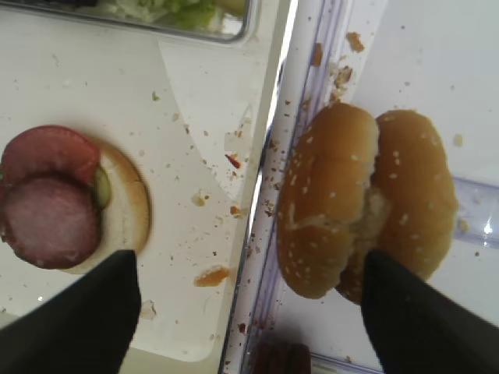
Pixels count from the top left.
The left/right displacement of the dark reddish-brown meat patty at pixel x=49, y=225 relative to the tool tip is 11.2 cm left.
The approach-axis offset between the TCP and the dark reddish-brown meat patty at pixel x=49, y=225 is 9.1 cm.
